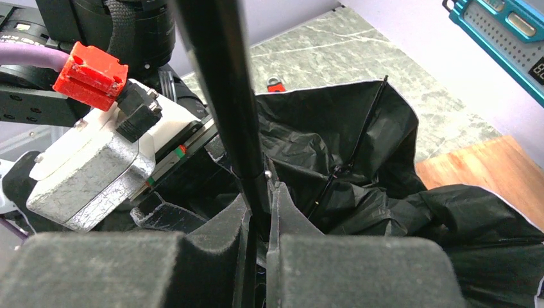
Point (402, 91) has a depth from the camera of 586 mm.
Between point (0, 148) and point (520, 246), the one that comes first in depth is point (520, 246).
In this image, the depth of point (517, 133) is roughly 488 mm.
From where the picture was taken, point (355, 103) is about 357 mm away.
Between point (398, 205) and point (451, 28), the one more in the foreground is point (398, 205).
